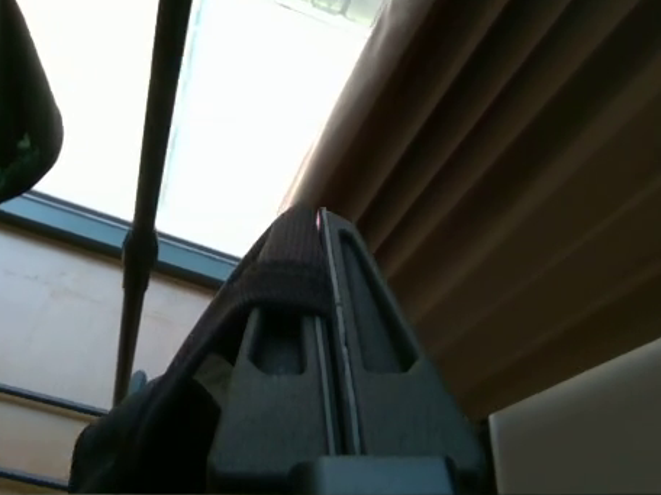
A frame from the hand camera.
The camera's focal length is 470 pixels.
The point at x=51, y=365 is at a depth of 1.1m.
Checking the point at x=58, y=239 against the point at x=35, y=390, the one with less depth is the point at x=35, y=390.
In this image, the depth of the point at x=92, y=264 is roughly 1.2m.
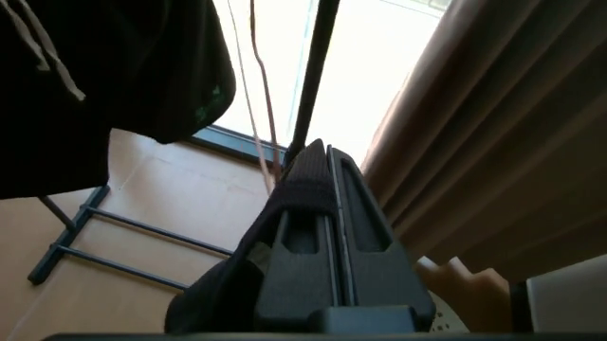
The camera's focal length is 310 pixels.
The point at x=183, y=167 is at a depth of 1.3m.
Checking the point at x=477, y=306 against the point at x=573, y=261, the one with less depth is the point at x=573, y=261.
In this image, the depth of the point at x=123, y=258 is roughly 1.1m.
